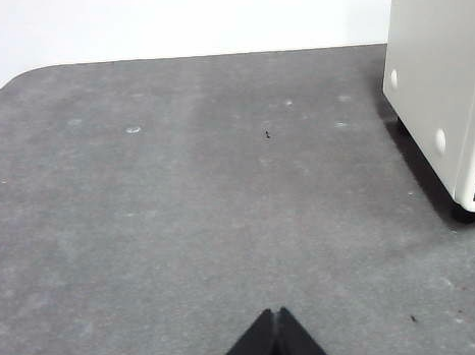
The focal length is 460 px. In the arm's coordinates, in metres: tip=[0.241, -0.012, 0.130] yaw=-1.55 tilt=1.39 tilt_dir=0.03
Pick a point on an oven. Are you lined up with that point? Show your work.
Oven: at (473, 77)
Going straight down, the gripper lands: below the image
Gap right in the image ≈ 0.115 m
Gap up in the image ≈ 0.181 m
Image right, in the arm's axes = (cos(yaw), sin(yaw)) = (cos(-1.55), sin(-1.55)) = (0.021, -1.000)
Image up, in the arm's axes = (-sin(yaw), cos(yaw)) = (1.000, 0.021)
Move = gap right × image right + gap up × image up = 0.115 × (0.021, -1.000) + 0.181 × (1.000, 0.021) = (0.183, -0.111) m
Goal = tip + move = (0.241, -0.012) + (0.183, -0.111) = (0.424, -0.123) m
Distance to move = √(0.183² + (-0.111)²) = 0.214 m
Lined up (within 0.02 m)? 0.214 ≥ 0.02, so no
